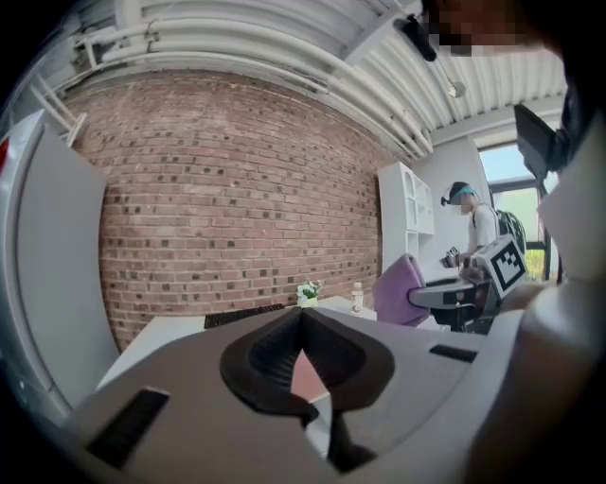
farther from lens, the spot at pixel (382, 139) or the spot at pixel (243, 192) = the spot at pixel (382, 139)
camera range to the spot at pixel (177, 281) = 60 centimeters
depth at the spot at pixel (303, 167) = 97 centimeters
